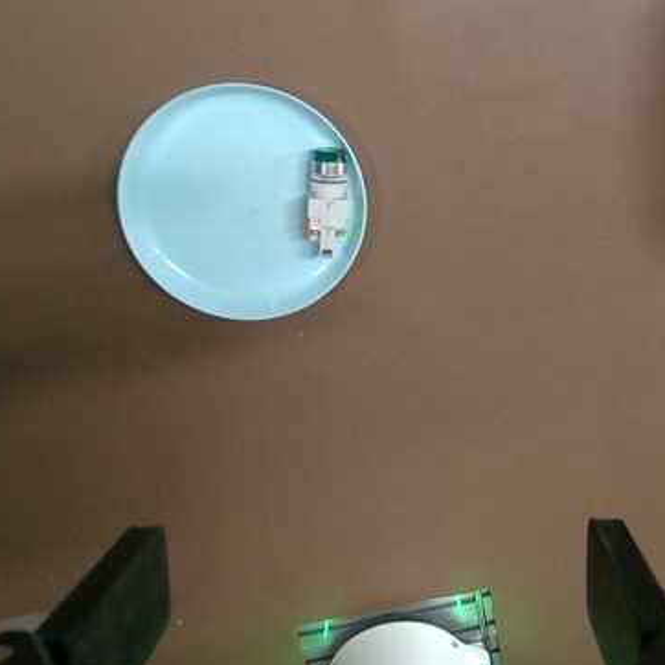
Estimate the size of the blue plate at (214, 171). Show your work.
Real size: about 18.6 cm
Opposite edges: (118, 201), (366, 201)
Size in the image = 366 - 118 = 248 px
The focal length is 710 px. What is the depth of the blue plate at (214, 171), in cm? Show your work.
Distance = focal length * real size / size in the image = 710 * 18.6 / 248 = 53.3 cm
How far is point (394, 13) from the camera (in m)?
0.518
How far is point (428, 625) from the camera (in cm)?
70.9
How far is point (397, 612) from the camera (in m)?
0.703
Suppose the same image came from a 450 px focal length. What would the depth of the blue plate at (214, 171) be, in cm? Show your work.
Distance = focal length * real size / size in the image = 450 * 18.6 / 248 = 33.8 cm
